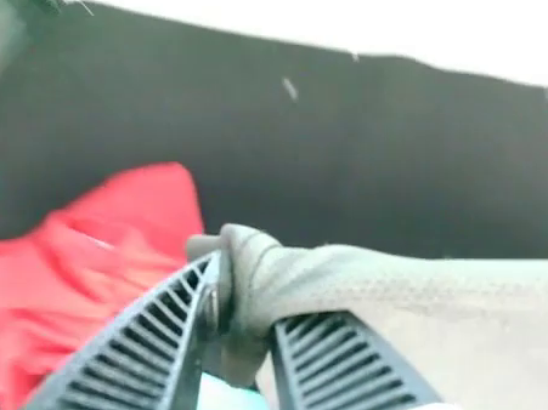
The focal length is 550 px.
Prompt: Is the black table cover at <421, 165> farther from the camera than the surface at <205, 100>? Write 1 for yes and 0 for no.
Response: 0

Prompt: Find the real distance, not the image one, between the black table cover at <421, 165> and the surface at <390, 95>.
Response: 0.114 m

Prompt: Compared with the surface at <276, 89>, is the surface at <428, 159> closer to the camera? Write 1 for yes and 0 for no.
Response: 1

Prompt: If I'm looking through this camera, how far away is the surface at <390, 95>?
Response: 0.630 m

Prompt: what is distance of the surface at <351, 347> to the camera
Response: 0.096 m

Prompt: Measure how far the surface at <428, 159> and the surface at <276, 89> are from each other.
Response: 0.221 m

